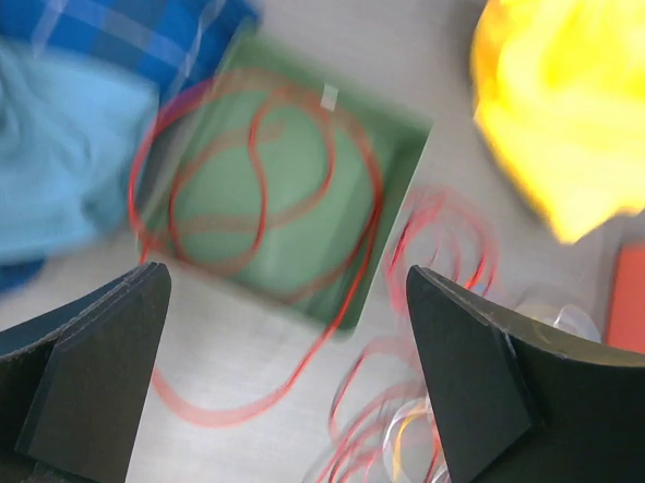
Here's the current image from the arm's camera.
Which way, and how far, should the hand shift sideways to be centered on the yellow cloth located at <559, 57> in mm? Looks like 244 mm to the right.
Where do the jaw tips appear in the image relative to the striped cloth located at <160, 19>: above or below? The jaw tips appear below the striped cloth located at <160, 19> in the image.
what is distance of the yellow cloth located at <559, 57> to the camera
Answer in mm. The yellow cloth located at <559, 57> sits about 385 mm away.
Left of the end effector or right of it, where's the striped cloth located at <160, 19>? I'm going with left.
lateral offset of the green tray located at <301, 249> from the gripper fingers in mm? Close to 9 mm to the right.
